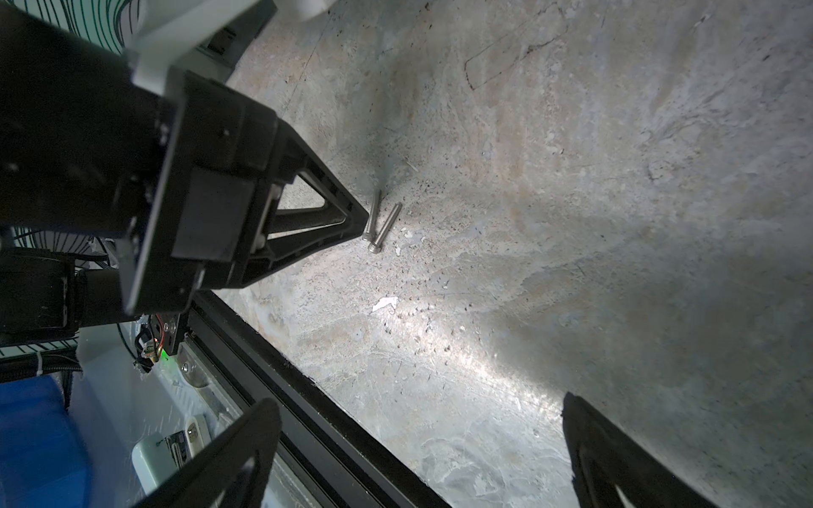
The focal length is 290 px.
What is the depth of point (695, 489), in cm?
11.6
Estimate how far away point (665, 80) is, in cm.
12.8
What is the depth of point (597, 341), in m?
0.136
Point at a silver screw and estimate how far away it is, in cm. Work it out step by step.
Pixel: (377, 242)
Opposite edges: (372, 252), (396, 203)
Size in pixels = sqrt((396 - 372)**2 + (252 - 203)**2) = 55 px
Actual size ~ 3.5 cm
Distance = focal length * actual size / size in pixels = 290 * 3.5 / 55 = 18.5 cm
